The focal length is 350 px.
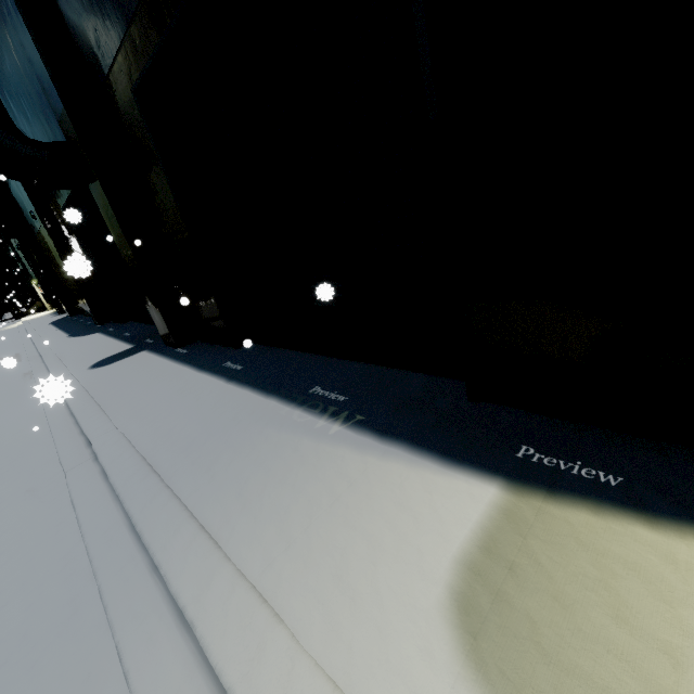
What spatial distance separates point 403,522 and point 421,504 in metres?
0.18

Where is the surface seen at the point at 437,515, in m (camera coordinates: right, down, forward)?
(0.61, 1.13, 2.33)

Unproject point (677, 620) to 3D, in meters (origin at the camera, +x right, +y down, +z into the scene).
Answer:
(1.47, 1.22, 1.55)

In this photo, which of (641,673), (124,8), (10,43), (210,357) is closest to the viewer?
(641,673)

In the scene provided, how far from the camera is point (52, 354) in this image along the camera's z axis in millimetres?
11492

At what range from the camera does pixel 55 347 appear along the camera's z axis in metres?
12.8

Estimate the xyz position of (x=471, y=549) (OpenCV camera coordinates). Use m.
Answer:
(0.74, 1.21, 2.07)

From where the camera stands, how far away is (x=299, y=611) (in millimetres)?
1990

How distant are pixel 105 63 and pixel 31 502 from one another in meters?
6.62

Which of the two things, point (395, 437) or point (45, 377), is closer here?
point (395, 437)

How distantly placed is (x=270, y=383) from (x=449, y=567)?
3.53 meters

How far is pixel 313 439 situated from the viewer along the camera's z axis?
3494 millimetres

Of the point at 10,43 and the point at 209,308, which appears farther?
the point at 10,43

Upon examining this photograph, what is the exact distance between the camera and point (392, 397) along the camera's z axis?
3.86 metres

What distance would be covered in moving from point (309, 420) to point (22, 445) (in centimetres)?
561

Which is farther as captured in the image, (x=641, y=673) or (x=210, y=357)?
(x=210, y=357)

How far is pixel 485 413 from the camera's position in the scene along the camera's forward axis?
3.20 m

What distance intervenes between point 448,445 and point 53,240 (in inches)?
691

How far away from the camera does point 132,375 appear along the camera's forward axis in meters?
7.08

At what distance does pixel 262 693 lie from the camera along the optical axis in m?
1.65

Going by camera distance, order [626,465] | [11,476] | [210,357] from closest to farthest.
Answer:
[626,465]
[11,476]
[210,357]

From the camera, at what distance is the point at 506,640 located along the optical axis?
164 cm

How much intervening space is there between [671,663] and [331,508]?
1895 millimetres
